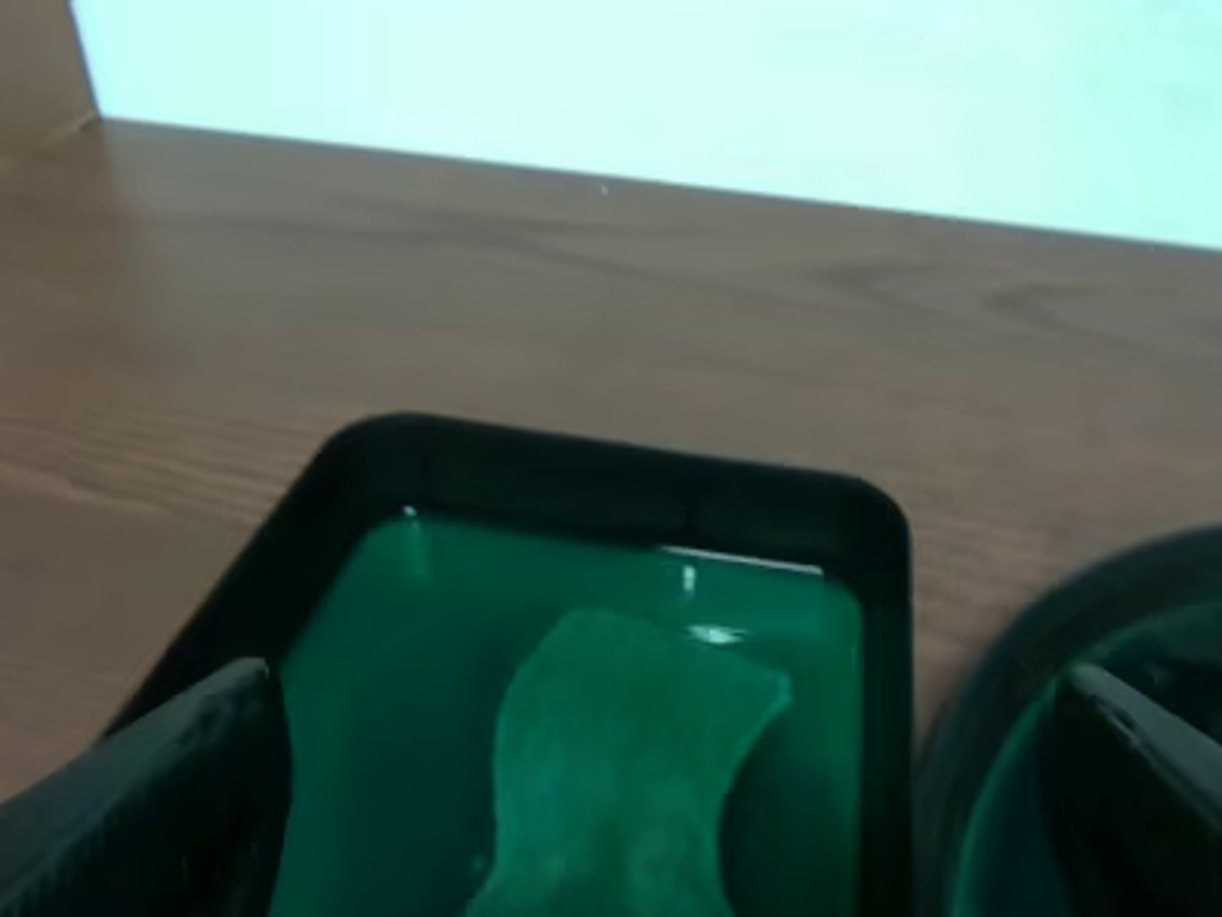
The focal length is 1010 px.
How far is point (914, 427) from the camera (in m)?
0.419
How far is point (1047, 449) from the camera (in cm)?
41.0
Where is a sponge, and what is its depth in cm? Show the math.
Position in the image: (637, 714)
Edges: (497, 752), (720, 814)
Apparent span = √((720 − 497)² + (814 − 752)²) = 231 px
Real span ≈ 5.8 cm
Depth = focal length × real span / apparent span = 1010 × 5.8 / 231 = 25.4 cm
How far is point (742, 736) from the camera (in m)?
0.261
